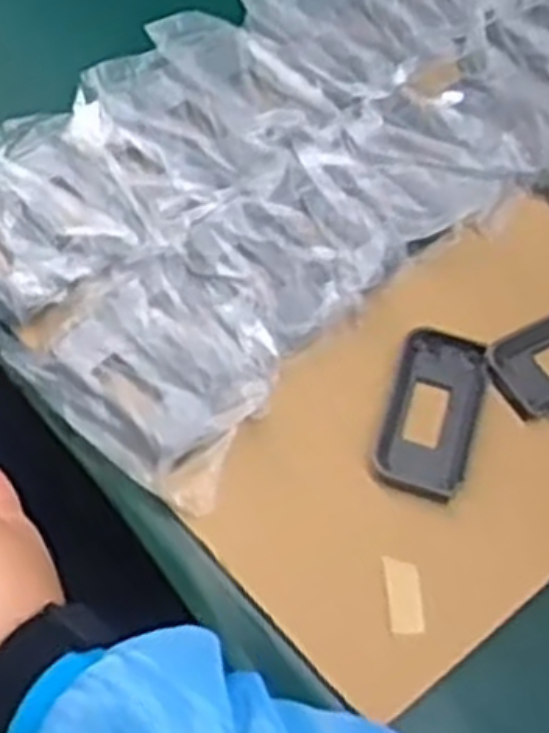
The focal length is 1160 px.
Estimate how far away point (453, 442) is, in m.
0.472
